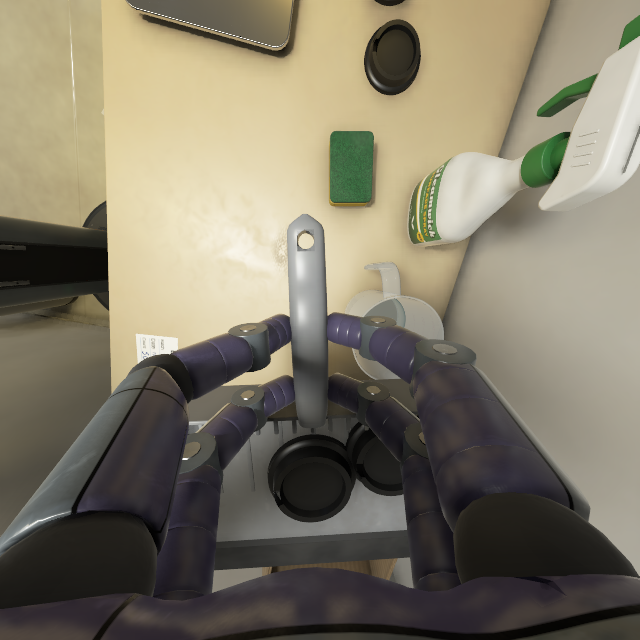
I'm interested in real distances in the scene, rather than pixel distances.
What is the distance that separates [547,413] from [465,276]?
24.2 centimetres

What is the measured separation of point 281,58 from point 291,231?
1.317 feet

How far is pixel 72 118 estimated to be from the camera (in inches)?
42.29

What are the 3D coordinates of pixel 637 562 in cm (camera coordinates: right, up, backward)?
(23.3, -17.8, -16.7)

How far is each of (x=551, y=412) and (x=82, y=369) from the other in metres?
1.316

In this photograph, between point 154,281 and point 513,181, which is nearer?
point 513,181

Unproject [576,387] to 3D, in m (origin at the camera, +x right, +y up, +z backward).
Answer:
(0.249, -0.065, -0.221)

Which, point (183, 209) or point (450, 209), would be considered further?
point (183, 209)

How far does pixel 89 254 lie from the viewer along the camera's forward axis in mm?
799

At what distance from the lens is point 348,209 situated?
1.269 feet

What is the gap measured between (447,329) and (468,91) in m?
0.378

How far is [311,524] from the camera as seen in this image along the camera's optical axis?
0.231 meters

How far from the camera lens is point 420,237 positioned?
356mm

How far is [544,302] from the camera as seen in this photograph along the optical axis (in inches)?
10.41

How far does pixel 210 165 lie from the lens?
0.363 meters

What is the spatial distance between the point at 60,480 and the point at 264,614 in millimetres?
43

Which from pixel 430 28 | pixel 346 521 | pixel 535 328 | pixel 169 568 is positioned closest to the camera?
pixel 169 568

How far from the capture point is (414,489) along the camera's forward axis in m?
0.084

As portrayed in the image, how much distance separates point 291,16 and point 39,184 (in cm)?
161.5

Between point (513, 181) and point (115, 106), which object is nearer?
point (513, 181)

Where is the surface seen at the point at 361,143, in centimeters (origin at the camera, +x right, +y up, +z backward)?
(6.1, 26.0, -33.5)

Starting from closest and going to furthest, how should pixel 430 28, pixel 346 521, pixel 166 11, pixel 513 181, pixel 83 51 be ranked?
pixel 513 181 < pixel 346 521 < pixel 166 11 < pixel 430 28 < pixel 83 51

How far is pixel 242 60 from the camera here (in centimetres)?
33.2
